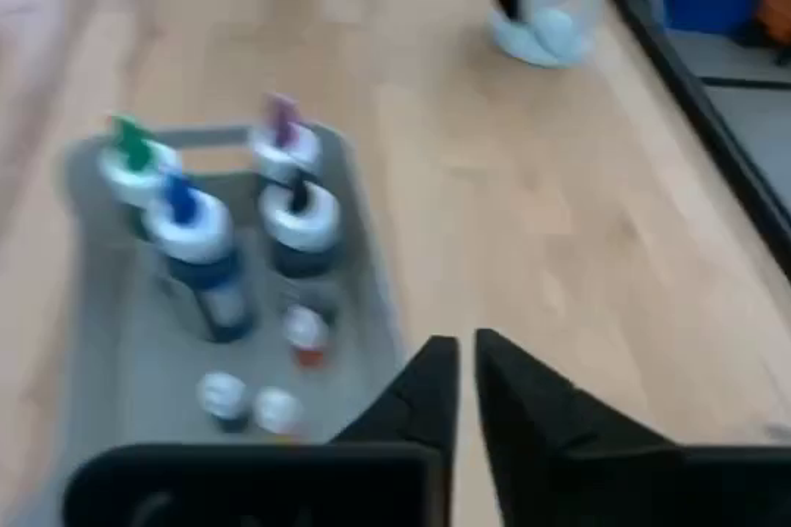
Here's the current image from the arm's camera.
The physical width of the white cap located at (278,407) comes out to 0.023 meters.
The green-tipped bottle located at (131,137) lies at roughly 0.191 meters from the camera.
Straight-line distance, the green-tipped bottle located at (131,137) to the white cap located at (278,407): 0.139 meters.
